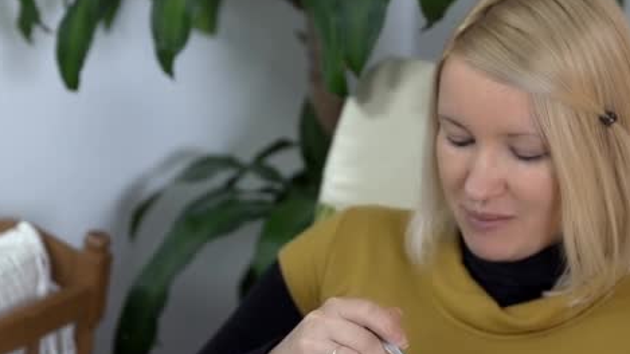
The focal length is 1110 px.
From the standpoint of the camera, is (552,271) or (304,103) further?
(304,103)

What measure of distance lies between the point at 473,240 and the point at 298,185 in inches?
29.6

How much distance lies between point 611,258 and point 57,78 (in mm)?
1052

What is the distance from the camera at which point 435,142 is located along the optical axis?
1.06 m

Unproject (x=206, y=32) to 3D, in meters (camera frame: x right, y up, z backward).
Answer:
(-0.18, 0.24, -1.83)

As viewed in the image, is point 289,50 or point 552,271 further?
point 289,50

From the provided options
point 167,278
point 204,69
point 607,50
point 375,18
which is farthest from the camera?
point 204,69

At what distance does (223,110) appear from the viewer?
1903 millimetres

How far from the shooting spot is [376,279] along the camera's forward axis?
1.11 meters

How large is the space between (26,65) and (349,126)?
0.60 m

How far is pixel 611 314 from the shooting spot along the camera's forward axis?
1.00 meters

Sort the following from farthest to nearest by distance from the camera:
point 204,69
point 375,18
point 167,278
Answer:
point 204,69 → point 167,278 → point 375,18

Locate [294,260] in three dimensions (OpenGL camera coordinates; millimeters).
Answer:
(-21, -87, -1151)

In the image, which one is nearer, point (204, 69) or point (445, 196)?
point (445, 196)

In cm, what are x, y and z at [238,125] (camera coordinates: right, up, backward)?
(-13, 9, -192)

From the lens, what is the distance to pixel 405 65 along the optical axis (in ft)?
4.62

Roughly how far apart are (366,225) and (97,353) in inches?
38.4

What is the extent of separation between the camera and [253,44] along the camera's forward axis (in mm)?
1881

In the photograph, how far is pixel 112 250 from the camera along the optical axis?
1.93 meters

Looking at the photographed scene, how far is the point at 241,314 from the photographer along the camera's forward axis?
1.15 m

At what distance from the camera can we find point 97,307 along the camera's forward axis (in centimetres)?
140

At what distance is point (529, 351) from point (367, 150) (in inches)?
17.2

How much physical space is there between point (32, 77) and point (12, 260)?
1.51 feet
